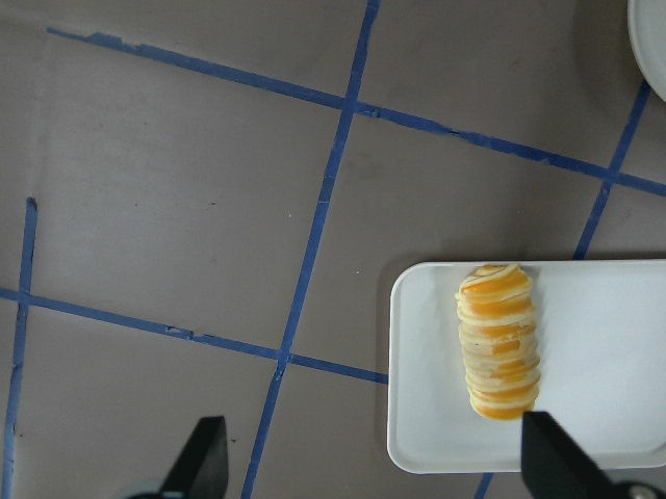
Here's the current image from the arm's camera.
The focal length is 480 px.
The spot at pixel x=334, y=237 lies at roughly 42.8 cm from the camera.
The camera sees the spot at pixel x=406, y=21 at a depth of 38.4 cm.
The estimated depth of the spot at pixel x=643, y=266 from the camera is 43.7 cm.
